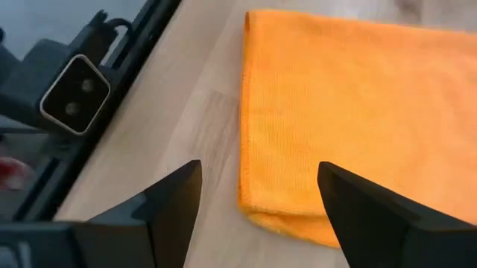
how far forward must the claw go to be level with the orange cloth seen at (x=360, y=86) 0.119 meters from the fingertips.
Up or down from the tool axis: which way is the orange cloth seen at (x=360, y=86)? Shift up.
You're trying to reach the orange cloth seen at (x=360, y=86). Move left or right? The answer is right.
